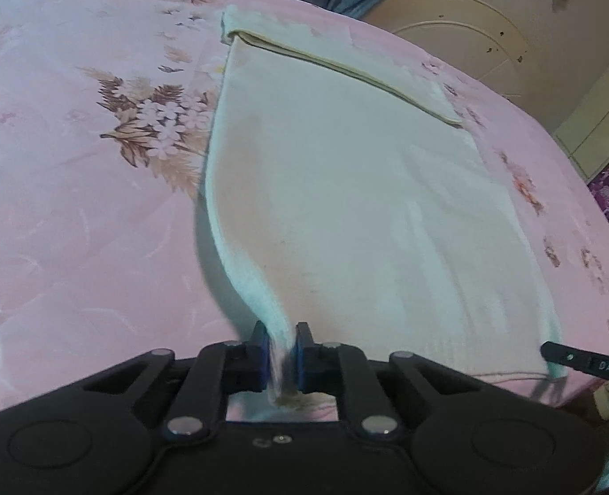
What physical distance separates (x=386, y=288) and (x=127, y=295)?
0.147m

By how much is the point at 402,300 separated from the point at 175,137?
184mm

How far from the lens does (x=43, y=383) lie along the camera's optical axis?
0.309 ft

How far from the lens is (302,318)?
0.162 metres

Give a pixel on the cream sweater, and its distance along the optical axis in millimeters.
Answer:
[358, 200], 240 millimeters

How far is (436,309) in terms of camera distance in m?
0.207

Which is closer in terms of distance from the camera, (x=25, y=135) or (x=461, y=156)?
(x=25, y=135)

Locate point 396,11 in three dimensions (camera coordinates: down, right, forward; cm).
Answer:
(-133.1, 54.5, 146.4)

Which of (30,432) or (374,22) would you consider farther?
(374,22)

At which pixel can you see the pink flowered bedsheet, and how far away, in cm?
(48, 200), 13.8 cm

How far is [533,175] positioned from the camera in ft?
1.749

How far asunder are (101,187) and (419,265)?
0.214 m

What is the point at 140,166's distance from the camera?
0.177 m

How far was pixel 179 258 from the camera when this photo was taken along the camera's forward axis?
0.157 metres

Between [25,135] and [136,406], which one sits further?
[25,135]

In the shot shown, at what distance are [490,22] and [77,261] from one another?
236.7 cm

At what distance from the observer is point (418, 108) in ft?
1.382

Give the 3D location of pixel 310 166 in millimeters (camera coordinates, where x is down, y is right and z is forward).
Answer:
(-60, 5, 240)

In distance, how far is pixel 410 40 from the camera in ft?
5.291
